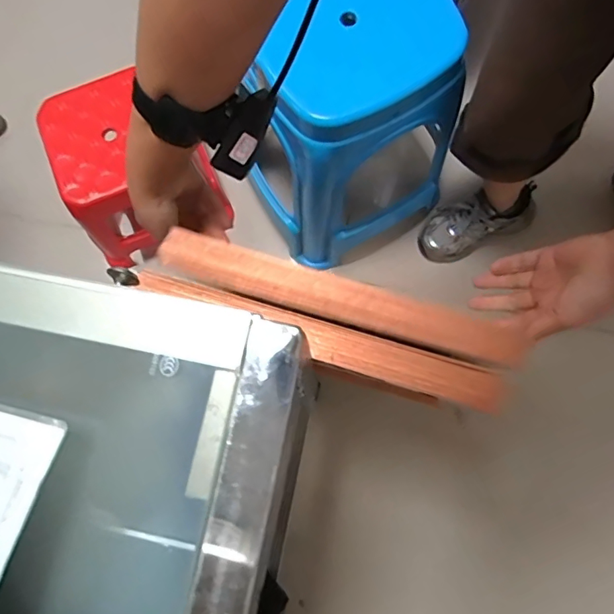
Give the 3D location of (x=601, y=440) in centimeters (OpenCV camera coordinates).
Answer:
(82.9, 37.6, 136.5)

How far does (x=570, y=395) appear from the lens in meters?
1.42

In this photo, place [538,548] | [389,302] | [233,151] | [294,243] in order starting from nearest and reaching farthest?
[233,151] → [389,302] → [294,243] → [538,548]

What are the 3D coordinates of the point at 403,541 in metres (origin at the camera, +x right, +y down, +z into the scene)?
(0.286, 0.698, 1.441)

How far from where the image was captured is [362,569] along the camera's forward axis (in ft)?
4.68

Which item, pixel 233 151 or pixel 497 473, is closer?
pixel 233 151

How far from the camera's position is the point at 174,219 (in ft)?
1.51

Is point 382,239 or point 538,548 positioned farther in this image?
point 538,548

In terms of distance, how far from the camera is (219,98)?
35.7 cm

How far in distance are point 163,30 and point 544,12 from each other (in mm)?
427

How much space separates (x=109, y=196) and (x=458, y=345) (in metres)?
0.68

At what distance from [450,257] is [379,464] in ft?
2.71

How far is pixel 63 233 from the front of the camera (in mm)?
1118

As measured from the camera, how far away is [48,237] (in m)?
1.11

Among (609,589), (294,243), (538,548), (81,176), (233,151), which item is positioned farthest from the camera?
(538,548)

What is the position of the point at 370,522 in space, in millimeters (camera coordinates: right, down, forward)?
(196, 661, 1486)

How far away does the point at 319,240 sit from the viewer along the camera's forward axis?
90.5 centimetres

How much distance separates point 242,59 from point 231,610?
33.3cm

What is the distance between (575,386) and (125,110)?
4.476ft

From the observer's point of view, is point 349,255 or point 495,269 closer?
point 495,269

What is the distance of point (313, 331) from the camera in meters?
0.43

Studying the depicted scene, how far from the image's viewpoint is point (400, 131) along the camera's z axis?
2.213ft

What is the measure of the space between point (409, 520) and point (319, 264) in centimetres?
91.5
